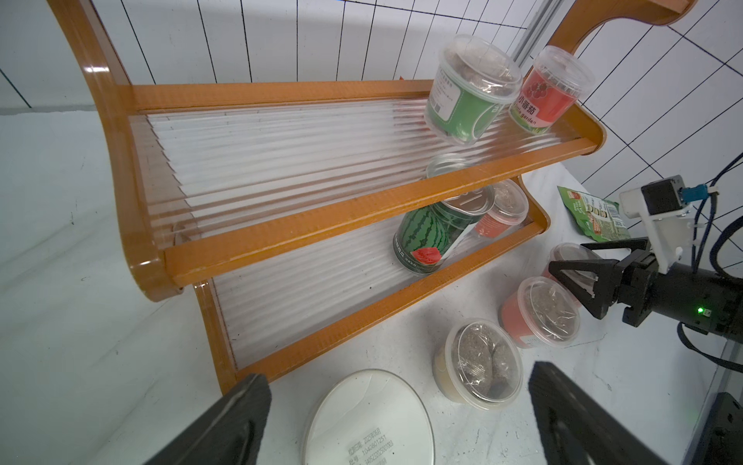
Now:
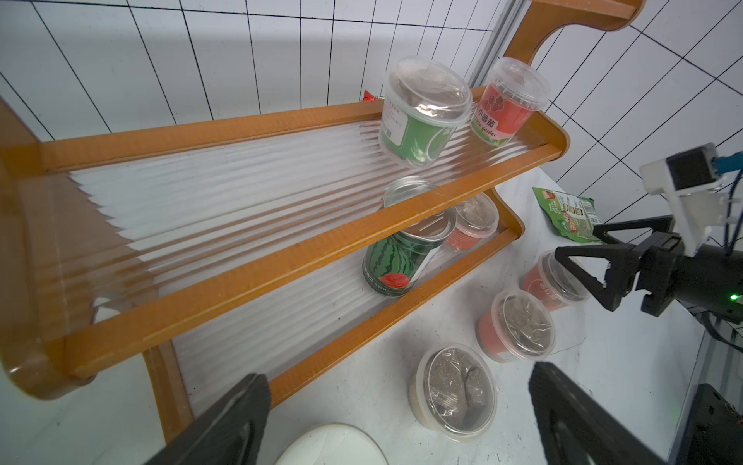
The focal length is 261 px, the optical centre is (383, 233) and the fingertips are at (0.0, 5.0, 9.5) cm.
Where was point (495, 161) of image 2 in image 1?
[531, 148]
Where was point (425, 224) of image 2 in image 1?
[464, 200]
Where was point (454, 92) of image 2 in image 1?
[505, 72]
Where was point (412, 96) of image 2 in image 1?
[466, 71]
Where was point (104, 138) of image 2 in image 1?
[186, 87]
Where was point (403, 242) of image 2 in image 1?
[443, 215]
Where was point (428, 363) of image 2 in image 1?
[457, 335]
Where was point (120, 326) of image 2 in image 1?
[210, 246]
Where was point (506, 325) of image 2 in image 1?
[532, 309]
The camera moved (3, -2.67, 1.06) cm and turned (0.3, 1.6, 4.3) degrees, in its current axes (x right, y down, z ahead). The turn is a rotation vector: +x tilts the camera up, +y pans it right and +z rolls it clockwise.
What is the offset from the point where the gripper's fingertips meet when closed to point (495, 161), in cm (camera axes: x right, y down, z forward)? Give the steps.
Same point in image 1: (531, 148)
Lens distortion: small
Without the rotation = (531, 148) rotated by (-0.3, -1.6, -4.3) degrees = (515, 140)
Shift in y = 140 - 161 = -21 px
Pixels from centre = 140 - 233 = -93 px
Depth = (focal length · move down - pixels from centre · move ahead) / shift = (261 · (-2.67) - (-93) · 1.06) / (-21) = (-696.87 - (-98.58)) / (-21) = -598.29 / (-21) = 28.5 cm
Right of the camera ≈ 12.2 cm
Down from the camera ≈ -7.3 cm
Offset = (right, down, depth) - fingertips = (12.2, -7.3, 28.5) - (0.0, 5.0, 9.5) = (12.2, -12.3, 19.0) cm
Between the fingers? no
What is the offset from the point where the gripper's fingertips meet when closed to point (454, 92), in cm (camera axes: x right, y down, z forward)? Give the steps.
Same point in image 1: (505, 72)
Lens distortion: small
Without the rotation = (505, 72) rotated by (-0.3, -1.6, -4.3) degrees = (484, 67)
Shift in x = 484 - 454 = 30 px
Pixels from centre = 484 - 383 = 101 px
Depth = (focal length · move right - pixels from centre · move ahead) / shift = (261 · 3 - 101 · 1.06) / 30 = (783 - 107.06) / 30 = 675.94 / 30 = 22.5 cm
Right of the camera ≈ 6.1 cm
Down from the camera ≈ -11.3 cm
Offset = (right, down, depth) - fingertips = (6.1, -11.3, 22.5) - (0.0, 5.0, 9.5) = (6.1, -16.3, 13.0) cm
Between the fingers? no
